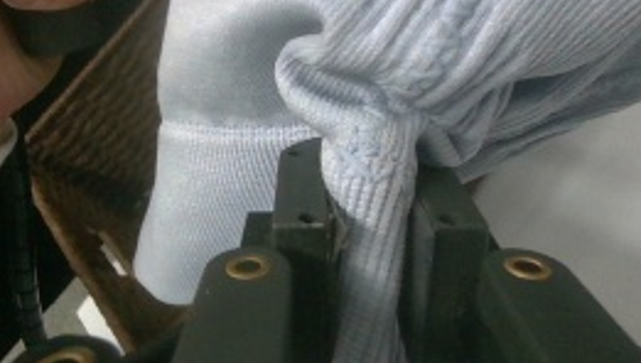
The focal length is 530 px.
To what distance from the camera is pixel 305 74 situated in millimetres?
91

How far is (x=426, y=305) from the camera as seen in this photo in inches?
3.16

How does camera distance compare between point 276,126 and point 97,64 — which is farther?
point 97,64

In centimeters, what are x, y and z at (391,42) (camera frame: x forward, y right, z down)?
(8.5, 1.1, -2.2)

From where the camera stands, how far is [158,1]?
1.330 feet

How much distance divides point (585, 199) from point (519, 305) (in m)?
0.241

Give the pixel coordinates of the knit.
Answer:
(374,168)

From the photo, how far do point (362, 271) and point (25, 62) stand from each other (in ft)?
0.432

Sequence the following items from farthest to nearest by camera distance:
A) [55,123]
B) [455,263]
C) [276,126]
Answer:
1. [55,123]
2. [276,126]
3. [455,263]

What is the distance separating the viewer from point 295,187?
88 mm

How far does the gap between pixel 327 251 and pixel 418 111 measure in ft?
0.096

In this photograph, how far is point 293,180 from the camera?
9.0 cm

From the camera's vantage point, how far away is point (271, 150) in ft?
0.355

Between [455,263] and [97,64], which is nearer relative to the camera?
[455,263]

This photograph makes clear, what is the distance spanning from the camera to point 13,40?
0.506ft

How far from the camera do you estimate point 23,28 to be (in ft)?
0.484

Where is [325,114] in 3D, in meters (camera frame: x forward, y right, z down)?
(0.090, 0.001, -0.011)
